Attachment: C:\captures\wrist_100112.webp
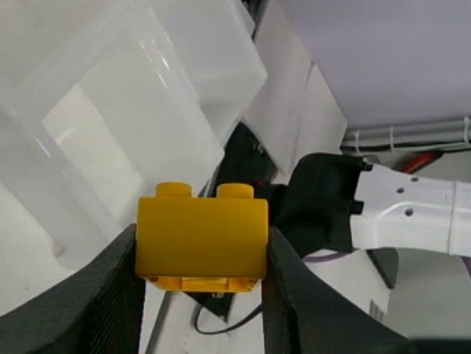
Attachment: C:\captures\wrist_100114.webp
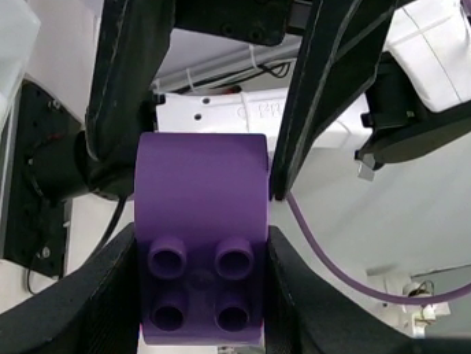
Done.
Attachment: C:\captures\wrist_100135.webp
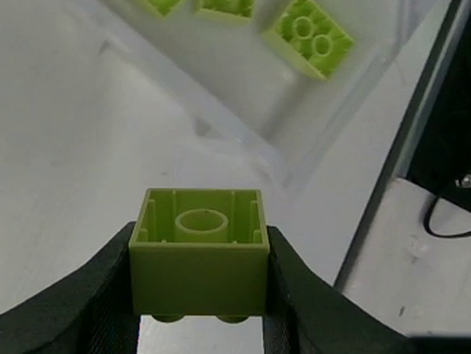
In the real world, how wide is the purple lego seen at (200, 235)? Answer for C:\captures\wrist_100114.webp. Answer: 3.0 centimetres
